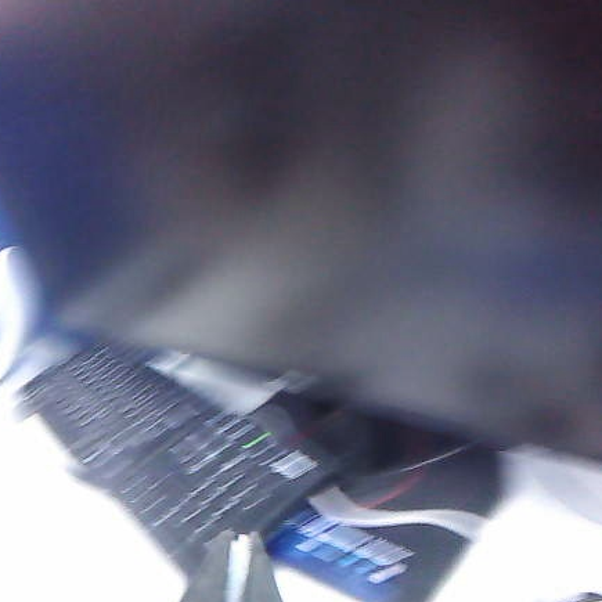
**How far apart are the fingertips and the dark monitor at pixel (374, 176)? Use centimetres. A rough figure will do.**
about 26 centimetres

